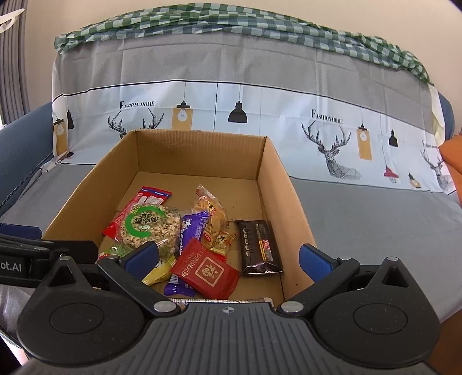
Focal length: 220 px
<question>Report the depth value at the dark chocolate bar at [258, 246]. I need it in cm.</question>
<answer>29.5 centimetres.</answer>
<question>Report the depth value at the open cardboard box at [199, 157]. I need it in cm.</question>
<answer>43.6 centimetres.</answer>
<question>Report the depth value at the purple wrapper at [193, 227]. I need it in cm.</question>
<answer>27.9 centimetres.</answer>
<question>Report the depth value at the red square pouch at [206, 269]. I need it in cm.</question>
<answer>24.4 centimetres.</answer>
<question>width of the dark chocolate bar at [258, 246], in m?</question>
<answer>0.052 metres.</answer>
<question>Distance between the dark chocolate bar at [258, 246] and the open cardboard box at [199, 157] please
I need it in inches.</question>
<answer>9.0 inches.</answer>
